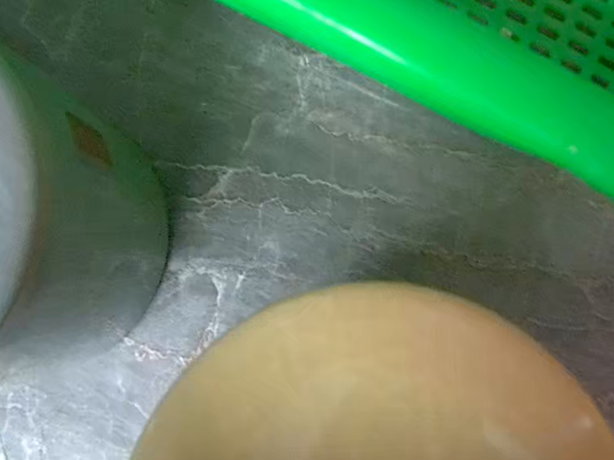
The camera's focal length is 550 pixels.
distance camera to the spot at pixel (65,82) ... 19 cm
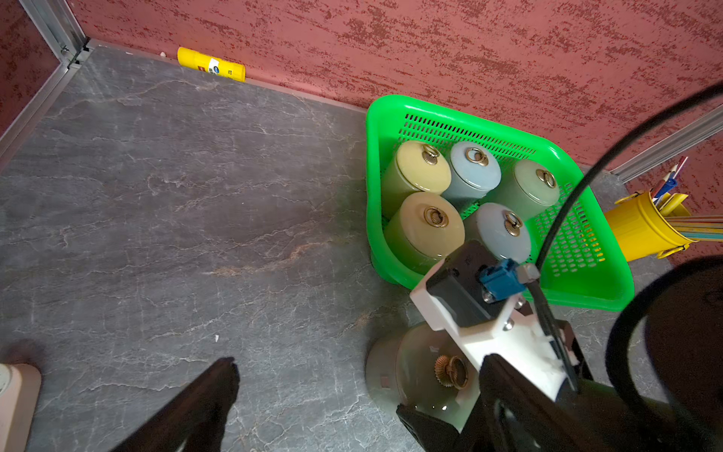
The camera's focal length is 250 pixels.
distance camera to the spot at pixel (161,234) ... 28 cm
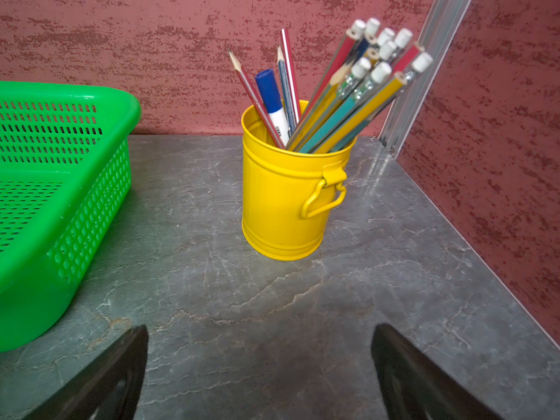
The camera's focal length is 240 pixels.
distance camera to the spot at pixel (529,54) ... 29 cm
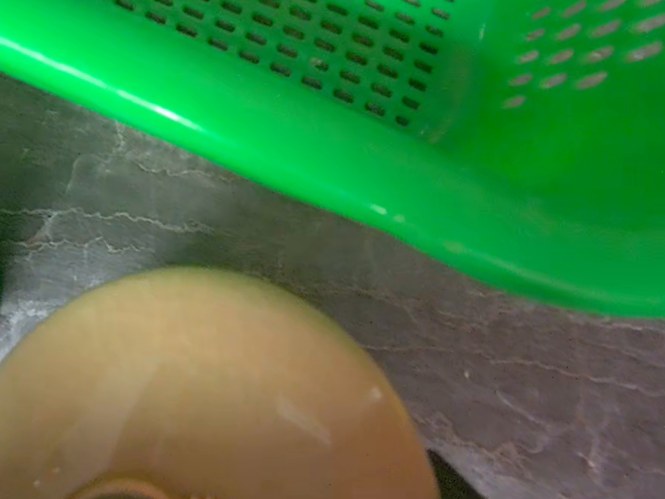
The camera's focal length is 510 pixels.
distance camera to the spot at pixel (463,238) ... 9 cm
